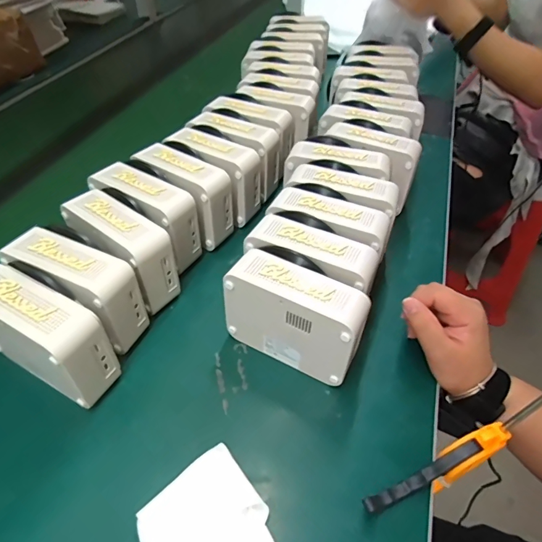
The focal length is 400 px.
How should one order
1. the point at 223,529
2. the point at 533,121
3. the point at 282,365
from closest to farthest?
the point at 223,529 < the point at 282,365 < the point at 533,121

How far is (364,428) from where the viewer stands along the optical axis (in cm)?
35.7

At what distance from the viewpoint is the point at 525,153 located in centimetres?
91.8

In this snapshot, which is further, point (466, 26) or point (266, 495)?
point (466, 26)

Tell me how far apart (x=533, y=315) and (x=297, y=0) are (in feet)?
4.01

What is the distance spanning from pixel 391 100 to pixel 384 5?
0.28 meters

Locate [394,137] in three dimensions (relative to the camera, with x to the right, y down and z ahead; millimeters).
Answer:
(159, -172, 520)

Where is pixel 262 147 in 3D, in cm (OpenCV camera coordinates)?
(-1.1, -15.6, 51.3)

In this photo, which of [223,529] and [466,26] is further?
[466,26]

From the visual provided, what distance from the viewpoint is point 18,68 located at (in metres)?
0.85

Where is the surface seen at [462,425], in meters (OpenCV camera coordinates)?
(0.200, 0.161, 0.421)

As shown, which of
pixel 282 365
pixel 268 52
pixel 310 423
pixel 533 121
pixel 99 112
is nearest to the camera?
pixel 310 423

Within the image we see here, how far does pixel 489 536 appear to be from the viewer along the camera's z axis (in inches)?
18.67

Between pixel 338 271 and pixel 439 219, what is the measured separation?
26.4cm

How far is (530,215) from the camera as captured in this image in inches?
42.06

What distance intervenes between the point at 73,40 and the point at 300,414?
1.22 meters

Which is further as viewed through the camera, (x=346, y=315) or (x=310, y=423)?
(x=310, y=423)

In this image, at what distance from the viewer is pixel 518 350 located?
133.7 centimetres

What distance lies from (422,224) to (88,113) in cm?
103.5

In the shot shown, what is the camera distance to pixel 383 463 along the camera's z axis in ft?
1.11

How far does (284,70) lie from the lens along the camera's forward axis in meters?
0.67

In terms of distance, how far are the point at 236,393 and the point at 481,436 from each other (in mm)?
211

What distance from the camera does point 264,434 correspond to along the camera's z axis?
1.172ft
